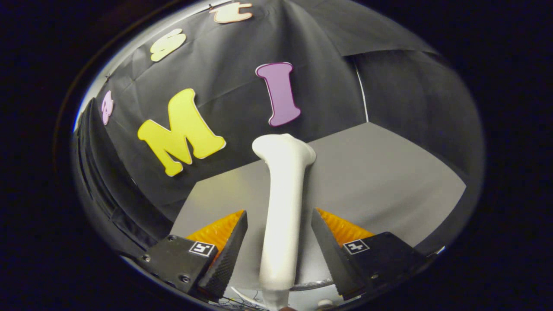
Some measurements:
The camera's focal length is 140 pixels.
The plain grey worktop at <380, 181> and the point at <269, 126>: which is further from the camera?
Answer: The point at <269, 126>
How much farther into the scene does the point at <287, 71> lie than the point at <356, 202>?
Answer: 30.3 cm
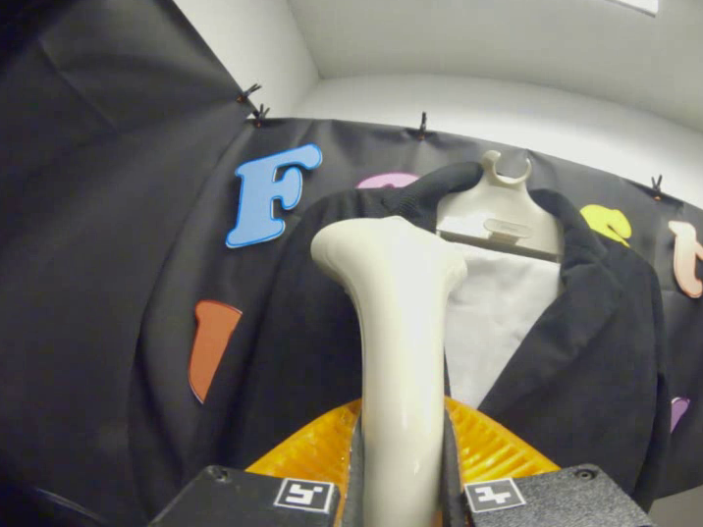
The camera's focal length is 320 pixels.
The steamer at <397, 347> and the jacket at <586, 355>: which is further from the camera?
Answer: The jacket
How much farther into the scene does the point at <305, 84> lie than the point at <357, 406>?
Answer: 179.1 cm
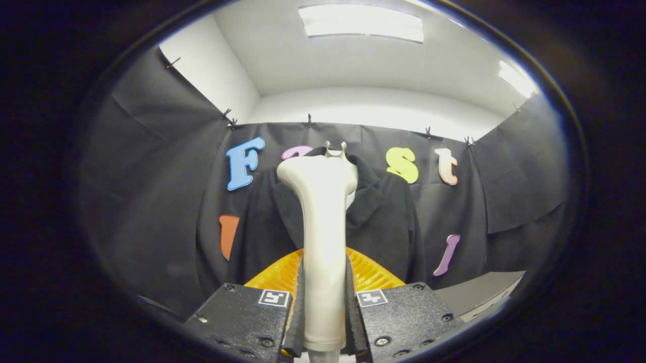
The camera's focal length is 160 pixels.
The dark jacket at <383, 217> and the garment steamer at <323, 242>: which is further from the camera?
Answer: The dark jacket
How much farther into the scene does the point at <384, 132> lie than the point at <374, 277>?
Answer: 85.5 cm
